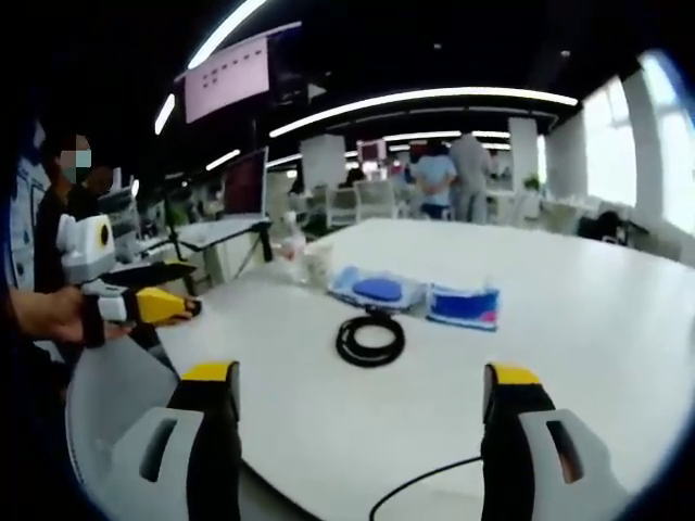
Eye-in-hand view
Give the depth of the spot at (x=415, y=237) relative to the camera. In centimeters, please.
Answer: 88.8 centimeters
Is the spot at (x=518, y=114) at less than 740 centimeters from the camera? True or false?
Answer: true
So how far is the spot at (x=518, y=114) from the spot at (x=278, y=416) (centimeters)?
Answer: 618.5 centimeters
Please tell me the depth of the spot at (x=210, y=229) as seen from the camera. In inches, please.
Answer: 29.1 inches
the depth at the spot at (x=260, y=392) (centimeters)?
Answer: 25.7 centimeters
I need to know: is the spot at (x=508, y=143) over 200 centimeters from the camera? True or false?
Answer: true
